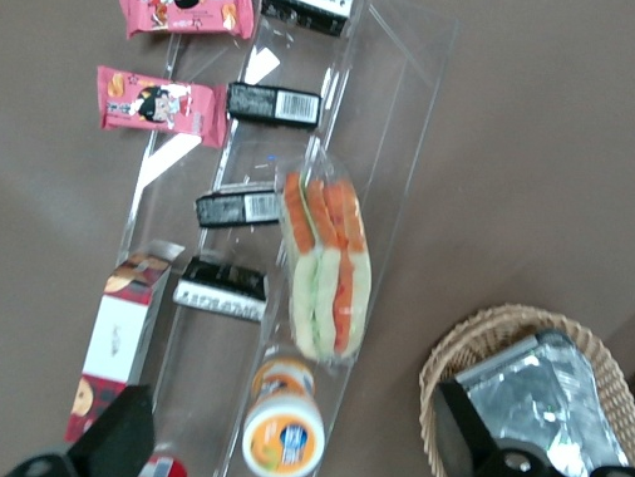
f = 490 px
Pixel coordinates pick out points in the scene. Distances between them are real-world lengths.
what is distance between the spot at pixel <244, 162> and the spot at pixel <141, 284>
about 0.170m

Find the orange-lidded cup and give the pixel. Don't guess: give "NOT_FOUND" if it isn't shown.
<282, 429>

